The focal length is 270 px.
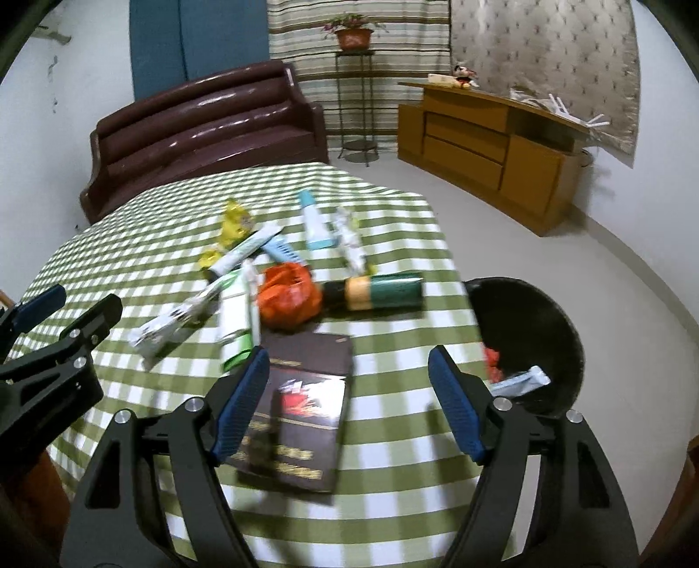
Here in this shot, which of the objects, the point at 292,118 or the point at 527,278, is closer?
the point at 527,278

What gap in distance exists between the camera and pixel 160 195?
1.528 feet

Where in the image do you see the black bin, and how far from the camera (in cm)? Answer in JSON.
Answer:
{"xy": [528, 337], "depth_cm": 34.3}

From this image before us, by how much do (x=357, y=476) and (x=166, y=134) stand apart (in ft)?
7.807

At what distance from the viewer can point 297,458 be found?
0.100 metres

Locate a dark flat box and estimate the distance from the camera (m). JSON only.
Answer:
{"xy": [305, 406], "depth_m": 0.118}

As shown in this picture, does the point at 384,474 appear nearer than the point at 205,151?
Yes

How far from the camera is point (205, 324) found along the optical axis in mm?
186

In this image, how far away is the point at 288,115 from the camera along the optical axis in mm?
1859

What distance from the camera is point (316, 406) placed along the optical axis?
4.63 inches

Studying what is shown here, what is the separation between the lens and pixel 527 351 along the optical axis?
0.340 meters

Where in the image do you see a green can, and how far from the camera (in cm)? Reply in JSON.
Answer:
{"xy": [384, 291], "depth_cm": 16.9}

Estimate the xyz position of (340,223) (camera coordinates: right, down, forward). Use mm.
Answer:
(-8, -54, 238)

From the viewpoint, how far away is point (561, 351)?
0.290 meters

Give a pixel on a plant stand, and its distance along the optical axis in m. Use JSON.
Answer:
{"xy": [355, 53], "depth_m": 1.421}

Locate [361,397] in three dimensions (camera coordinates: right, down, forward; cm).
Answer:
(0.7, 6.3, 14.0)

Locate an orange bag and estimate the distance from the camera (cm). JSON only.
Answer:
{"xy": [288, 295], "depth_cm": 15.3}

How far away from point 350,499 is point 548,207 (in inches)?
59.27

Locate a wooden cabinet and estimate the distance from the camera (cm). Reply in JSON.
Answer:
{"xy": [494, 148], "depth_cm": 122.4}

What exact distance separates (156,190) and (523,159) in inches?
60.95

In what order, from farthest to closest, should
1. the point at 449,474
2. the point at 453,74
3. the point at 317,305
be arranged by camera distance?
the point at 453,74
the point at 317,305
the point at 449,474

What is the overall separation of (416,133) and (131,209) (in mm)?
1857

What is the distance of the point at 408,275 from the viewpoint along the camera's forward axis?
0.559ft
